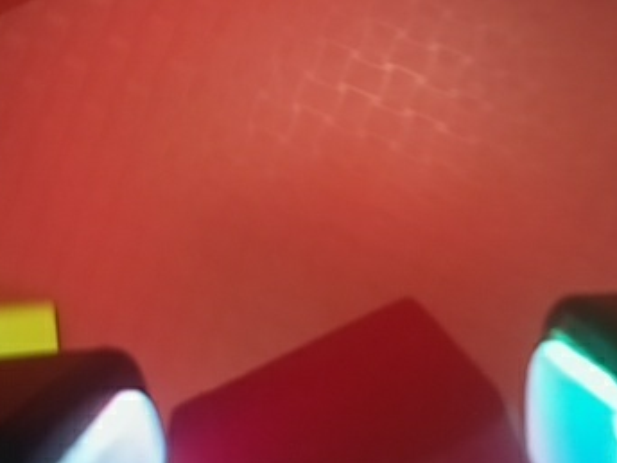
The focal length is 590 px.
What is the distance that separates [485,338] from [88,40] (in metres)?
0.12

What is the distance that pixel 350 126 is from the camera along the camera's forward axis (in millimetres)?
140

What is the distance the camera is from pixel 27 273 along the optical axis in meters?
0.15

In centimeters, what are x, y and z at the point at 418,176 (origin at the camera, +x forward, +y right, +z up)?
(14.2, 2.7, 1.3)

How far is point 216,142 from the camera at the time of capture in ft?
0.47

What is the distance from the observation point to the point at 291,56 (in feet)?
0.45

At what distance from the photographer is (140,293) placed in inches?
5.95

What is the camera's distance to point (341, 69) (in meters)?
0.14

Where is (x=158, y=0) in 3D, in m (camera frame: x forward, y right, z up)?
(0.136, -0.035, 0.054)

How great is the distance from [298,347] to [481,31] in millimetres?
89

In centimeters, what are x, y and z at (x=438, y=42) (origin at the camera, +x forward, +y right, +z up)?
(13.5, 3.1, 4.5)

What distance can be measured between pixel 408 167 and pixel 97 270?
0.265 feet

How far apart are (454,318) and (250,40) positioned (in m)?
0.08

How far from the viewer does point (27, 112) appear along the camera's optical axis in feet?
0.47

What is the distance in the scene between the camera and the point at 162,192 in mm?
146

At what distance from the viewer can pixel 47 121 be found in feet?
0.47

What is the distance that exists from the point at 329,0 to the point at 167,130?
4.9 cm

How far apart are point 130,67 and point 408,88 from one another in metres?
0.07
